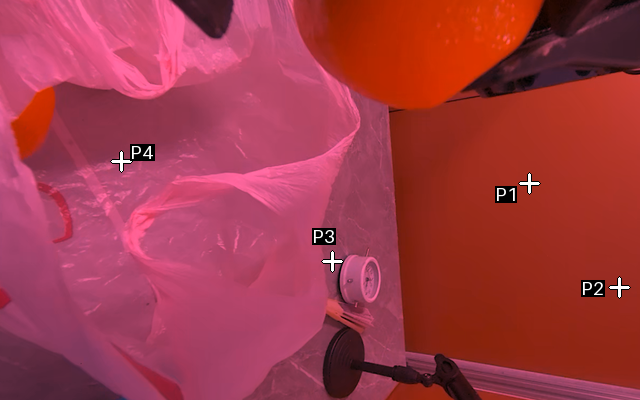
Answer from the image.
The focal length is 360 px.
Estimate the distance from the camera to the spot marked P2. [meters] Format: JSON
{"answer_m": 0.616}

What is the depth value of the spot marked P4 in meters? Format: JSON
{"answer_m": 0.396}

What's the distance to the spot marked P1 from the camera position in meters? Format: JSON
{"answer_m": 0.710}

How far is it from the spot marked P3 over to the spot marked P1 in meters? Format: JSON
{"answer_m": 0.452}

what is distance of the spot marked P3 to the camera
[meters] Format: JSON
{"answer_m": 0.652}

